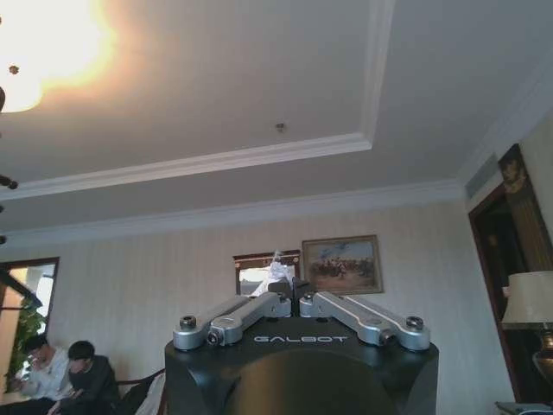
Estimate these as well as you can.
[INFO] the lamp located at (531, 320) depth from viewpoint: 1.92 metres
